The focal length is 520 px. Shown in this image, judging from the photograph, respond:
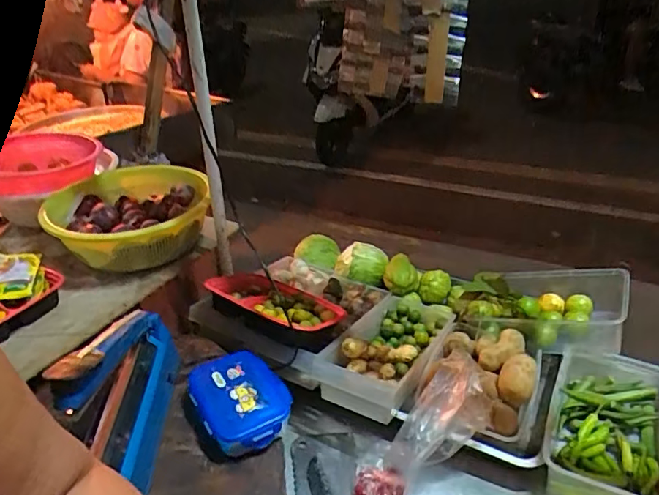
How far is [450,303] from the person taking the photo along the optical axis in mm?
968

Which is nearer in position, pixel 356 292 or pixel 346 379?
pixel 346 379

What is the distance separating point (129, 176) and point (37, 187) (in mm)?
167

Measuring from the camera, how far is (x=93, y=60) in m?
2.158

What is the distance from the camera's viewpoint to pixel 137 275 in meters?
0.884

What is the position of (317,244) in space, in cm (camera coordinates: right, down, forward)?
(-2.4, -0.7, 109.3)

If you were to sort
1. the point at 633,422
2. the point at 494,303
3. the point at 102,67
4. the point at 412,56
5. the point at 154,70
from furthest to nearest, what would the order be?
the point at 102,67 > the point at 154,70 > the point at 494,303 > the point at 633,422 > the point at 412,56

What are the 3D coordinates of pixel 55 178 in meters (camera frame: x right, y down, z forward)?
(-0.537, -0.136, 1.024)

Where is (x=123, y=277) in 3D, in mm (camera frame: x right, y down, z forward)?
(-347, 51, 881)

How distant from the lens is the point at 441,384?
70.8 centimetres

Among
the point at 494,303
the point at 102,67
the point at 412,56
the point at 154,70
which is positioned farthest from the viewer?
the point at 102,67

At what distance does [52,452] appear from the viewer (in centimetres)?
31.2

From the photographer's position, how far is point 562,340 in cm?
85.8

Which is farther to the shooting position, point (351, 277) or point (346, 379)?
point (351, 277)

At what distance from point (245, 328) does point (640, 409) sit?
603 millimetres

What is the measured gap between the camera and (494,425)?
72.4 centimetres

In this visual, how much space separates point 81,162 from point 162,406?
0.600m

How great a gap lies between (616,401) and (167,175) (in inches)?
34.36

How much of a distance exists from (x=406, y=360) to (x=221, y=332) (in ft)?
0.987

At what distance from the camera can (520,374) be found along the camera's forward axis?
753 millimetres

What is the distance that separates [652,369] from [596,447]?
16.9cm

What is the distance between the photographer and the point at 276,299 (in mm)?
817
